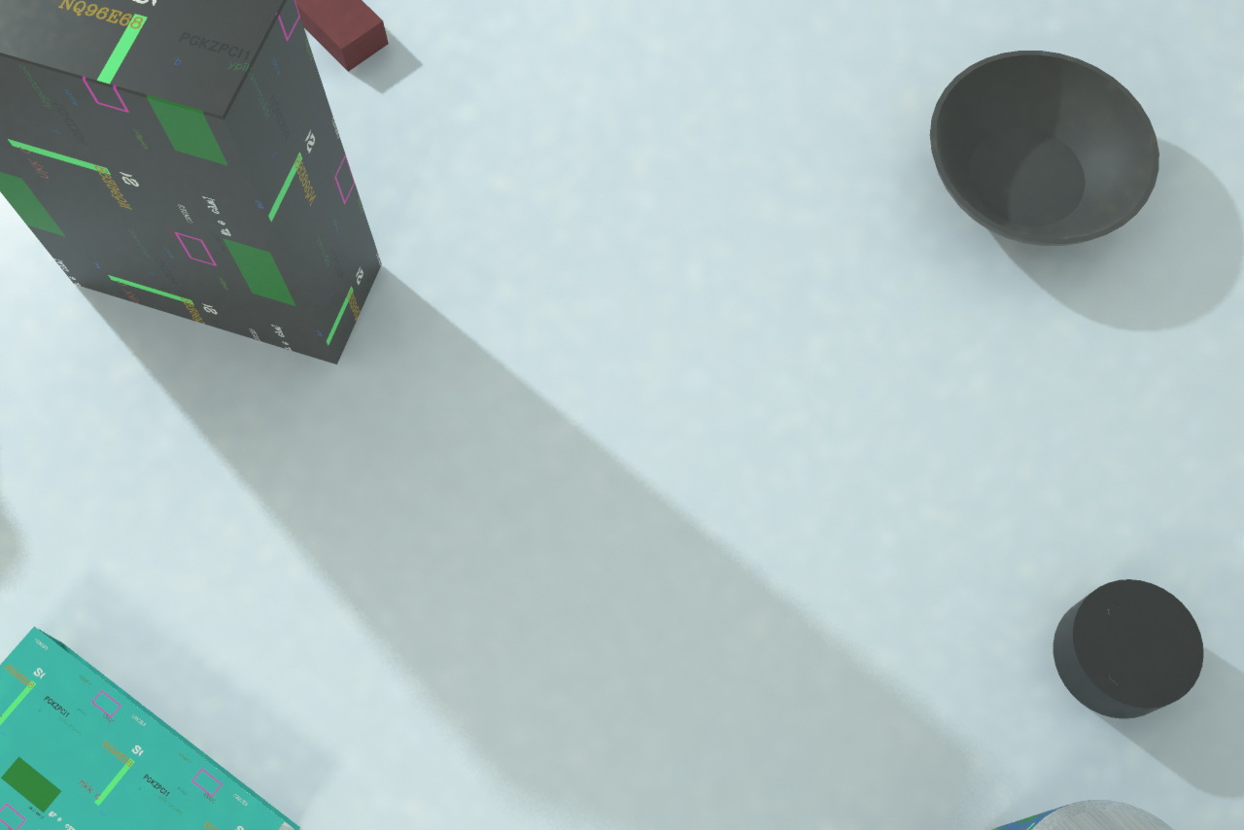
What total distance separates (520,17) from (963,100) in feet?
0.815

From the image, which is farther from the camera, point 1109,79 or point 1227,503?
point 1109,79

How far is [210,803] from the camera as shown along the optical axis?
1.797 feet

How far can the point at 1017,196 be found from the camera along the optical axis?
0.694 meters

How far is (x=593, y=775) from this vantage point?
584mm

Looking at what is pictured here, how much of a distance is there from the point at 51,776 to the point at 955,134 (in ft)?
1.748

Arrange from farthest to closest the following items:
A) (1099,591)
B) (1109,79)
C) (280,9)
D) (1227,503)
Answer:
1. (1109,79)
2. (1227,503)
3. (1099,591)
4. (280,9)

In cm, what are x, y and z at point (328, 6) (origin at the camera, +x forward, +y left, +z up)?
(71.7, 16.0, 22.3)

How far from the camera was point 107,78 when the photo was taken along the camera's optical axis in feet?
1.540

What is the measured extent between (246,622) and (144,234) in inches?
7.15

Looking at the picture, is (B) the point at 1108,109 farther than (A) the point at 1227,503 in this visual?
Yes

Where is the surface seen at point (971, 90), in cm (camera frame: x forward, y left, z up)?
(69.6, -18.5, 17.1)

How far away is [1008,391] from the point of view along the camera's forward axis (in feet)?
2.153

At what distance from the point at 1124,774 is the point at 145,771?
16.75 inches

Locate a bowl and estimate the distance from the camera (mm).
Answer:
[1044, 148], 706 mm

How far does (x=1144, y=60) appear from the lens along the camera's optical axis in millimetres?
733

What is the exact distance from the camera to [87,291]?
2.206 feet

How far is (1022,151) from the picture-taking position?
705 millimetres
